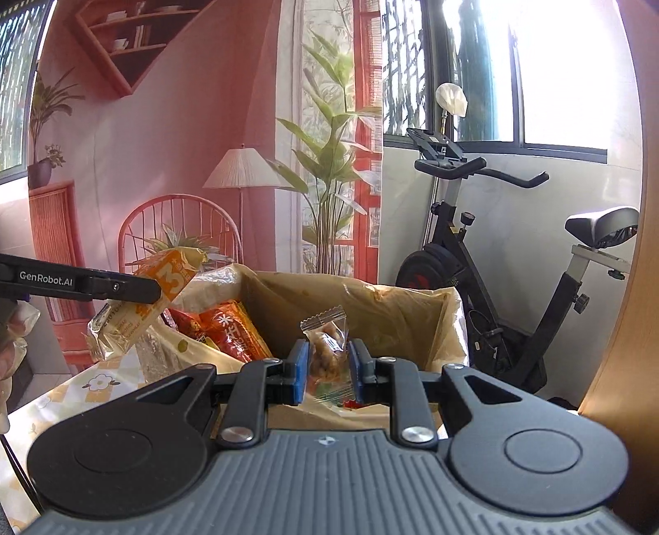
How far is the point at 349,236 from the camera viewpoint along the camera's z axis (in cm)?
104.8

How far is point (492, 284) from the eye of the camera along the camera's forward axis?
120.7cm

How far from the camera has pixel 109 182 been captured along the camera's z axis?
70.1 centimetres

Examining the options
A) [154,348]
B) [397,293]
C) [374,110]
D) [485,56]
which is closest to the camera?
[154,348]

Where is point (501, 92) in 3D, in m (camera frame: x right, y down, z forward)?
(0.843, -0.872, 1.127)

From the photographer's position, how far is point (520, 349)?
809 millimetres

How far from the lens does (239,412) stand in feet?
0.213

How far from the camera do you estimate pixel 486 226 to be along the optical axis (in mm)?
1208

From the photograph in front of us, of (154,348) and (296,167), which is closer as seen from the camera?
(154,348)

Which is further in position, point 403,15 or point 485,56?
point 403,15

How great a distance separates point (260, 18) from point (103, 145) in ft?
2.013

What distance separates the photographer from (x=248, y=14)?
682mm

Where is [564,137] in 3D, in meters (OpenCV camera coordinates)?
(0.951, -0.541, 0.873)

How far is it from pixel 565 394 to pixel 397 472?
117.8 centimetres

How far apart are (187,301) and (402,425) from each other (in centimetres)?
32.1

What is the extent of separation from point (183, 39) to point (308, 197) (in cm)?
66.4

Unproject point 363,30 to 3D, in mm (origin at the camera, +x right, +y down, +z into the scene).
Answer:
(128, -853, 831)

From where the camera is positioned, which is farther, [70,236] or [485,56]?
[485,56]

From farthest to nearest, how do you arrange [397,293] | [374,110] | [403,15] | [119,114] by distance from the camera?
1. [403,15]
2. [374,110]
3. [119,114]
4. [397,293]

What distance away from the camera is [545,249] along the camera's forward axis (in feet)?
3.009

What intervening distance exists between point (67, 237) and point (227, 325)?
784 mm

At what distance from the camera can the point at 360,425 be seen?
0.149 meters

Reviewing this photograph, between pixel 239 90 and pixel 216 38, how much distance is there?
0.654 feet
